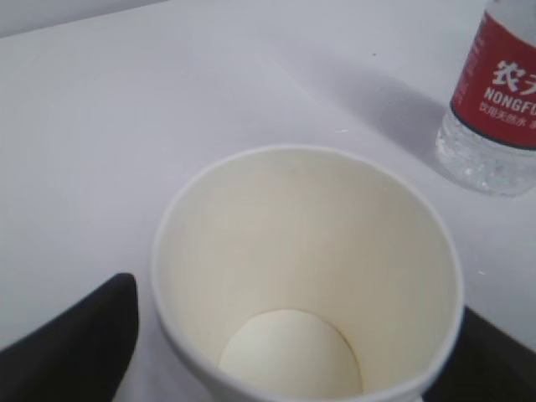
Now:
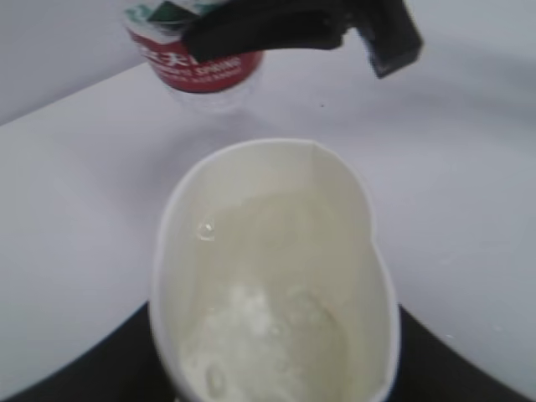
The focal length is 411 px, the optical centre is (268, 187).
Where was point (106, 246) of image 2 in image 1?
[141, 142]
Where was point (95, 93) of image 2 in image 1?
[150, 13]
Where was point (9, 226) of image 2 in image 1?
[48, 110]
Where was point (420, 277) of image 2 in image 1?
[464, 220]
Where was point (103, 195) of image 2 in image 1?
[144, 99]
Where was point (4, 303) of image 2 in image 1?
[32, 173]
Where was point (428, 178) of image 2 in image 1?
hidden
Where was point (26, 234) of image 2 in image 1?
[63, 120]
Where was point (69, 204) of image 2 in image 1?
[109, 101]
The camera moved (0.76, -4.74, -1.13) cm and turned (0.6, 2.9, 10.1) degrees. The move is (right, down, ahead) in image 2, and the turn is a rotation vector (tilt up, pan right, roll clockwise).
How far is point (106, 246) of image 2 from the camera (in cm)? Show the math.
In image 1: (141, 142)
Lens distortion: small
Without the rotation = (141, 142) rotated by (-0.6, -2.9, -10.1) degrees = (112, 171)
Shift in y = 171 − 246 = -75 px
Pixels from centre = 171 − 187 = -16 px
Depth = (focal length × move down − pixels from centre × move ahead) / shift = (411 × (-4.74) − (-16) × (-1.13)) / (-75) = (-1948.14 − 18.08) / (-75) = -1966.22 / (-75) = 26.2 cm
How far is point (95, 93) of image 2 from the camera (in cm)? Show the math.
In image 1: (150, 13)
Lens distortion: small
Without the rotation = (150, 13) rotated by (-0.6, -2.9, -10.1) degrees = (99, 40)
Shift in y = 40 − 93 = -53 px
Pixels from centre = 40 − 187 = -147 px
Depth = (focal length × move down − pixels from centre × move ahead) / shift = (411 × (-4.74) − (-147) × (-1.13)) / (-53) = (-1948.14 − 166.11) / (-53) = -2114.25 / (-53) = 39.9 cm
